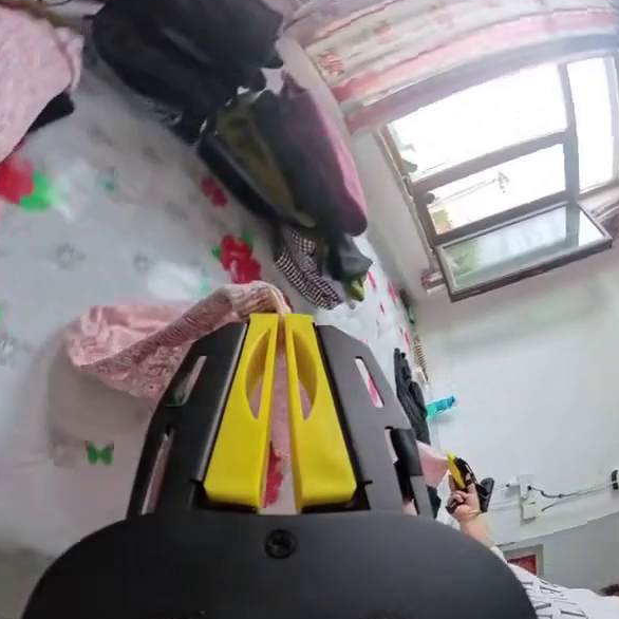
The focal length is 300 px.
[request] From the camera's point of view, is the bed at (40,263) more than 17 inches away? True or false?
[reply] False.
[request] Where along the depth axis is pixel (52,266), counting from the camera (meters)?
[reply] Around 0.266 meters.
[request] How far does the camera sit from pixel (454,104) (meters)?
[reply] It's 1.624 meters away.
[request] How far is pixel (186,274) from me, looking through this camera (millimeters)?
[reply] 473 millimeters or so.
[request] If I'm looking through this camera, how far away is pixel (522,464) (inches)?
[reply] Looks like 62.1 inches.
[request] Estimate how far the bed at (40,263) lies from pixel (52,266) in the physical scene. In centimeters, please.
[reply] I'd say 1.6 centimeters.
